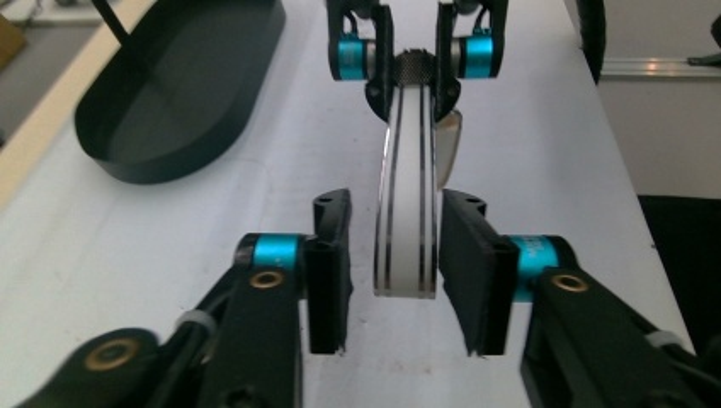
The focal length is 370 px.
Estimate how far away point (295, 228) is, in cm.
26.9
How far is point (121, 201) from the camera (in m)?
0.305
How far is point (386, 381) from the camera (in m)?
0.207
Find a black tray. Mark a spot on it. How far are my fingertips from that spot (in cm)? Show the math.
Where the fingertips would meet: at (392, 228), depth ≈ 11.4 cm
Black tray: at (165, 104), depth ≈ 36.2 cm
Ahead = object depth - fingertip depth = 36.2 - 11.4 = 24.8 cm
Right of the fingertips ≈ -20.2 cm
Down from the fingertips ≈ -10.6 cm
Total distance = sqrt(ahead^2 + right^2 + down^2) = sqrt(24.8^2 + (-20.2)^2 + (-10.6)^2) = 33.7 cm
